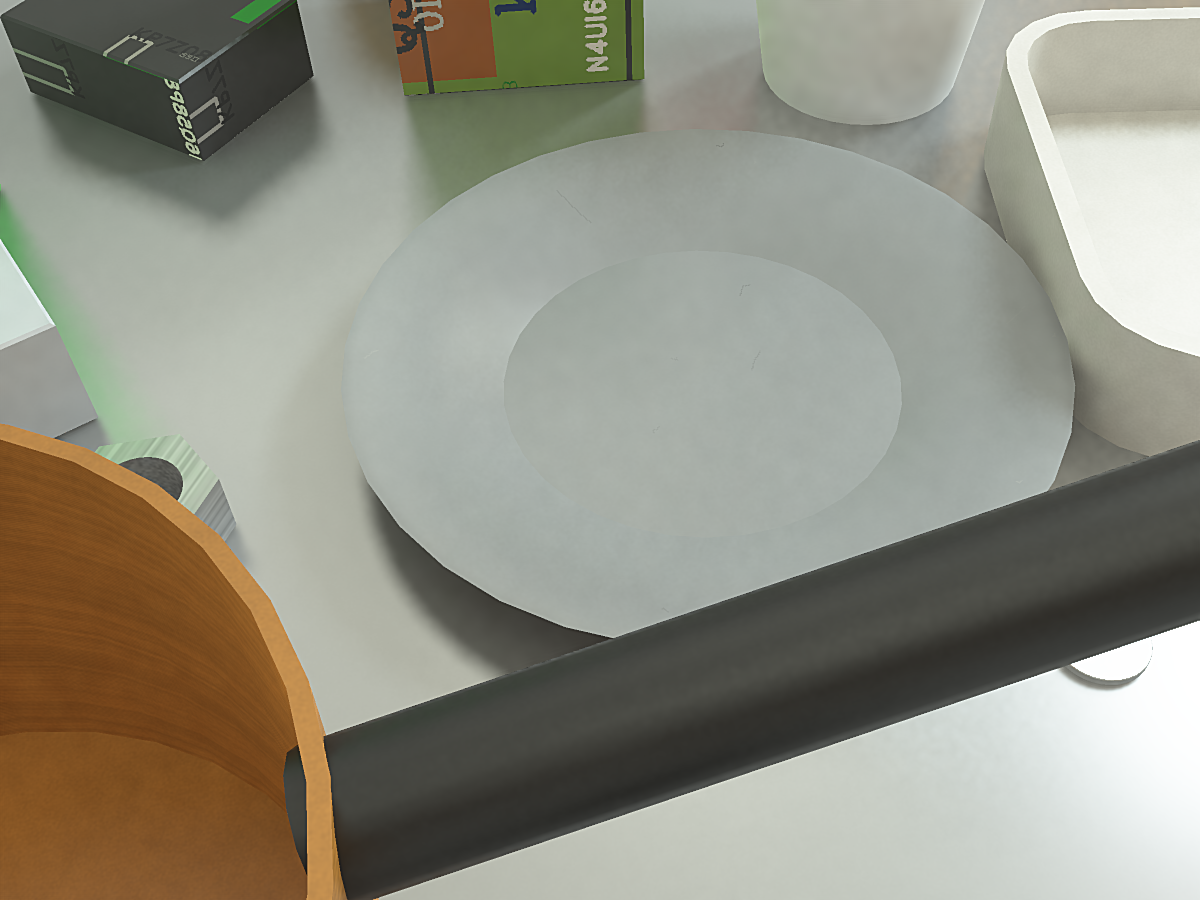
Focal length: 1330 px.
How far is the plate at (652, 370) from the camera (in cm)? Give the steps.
Real size ≈ 17.5 cm
Opposite edges: (362, 469), (1012, 249)
Size in pixels = √((1012 - 362)² + (469 - 249)²) = 686 px
Depth = focal length × real size / size in pixels = 1330 × 17.5 / 686 = 33.9 cm
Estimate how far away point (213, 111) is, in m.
0.404
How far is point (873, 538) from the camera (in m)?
0.292
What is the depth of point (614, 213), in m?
0.370
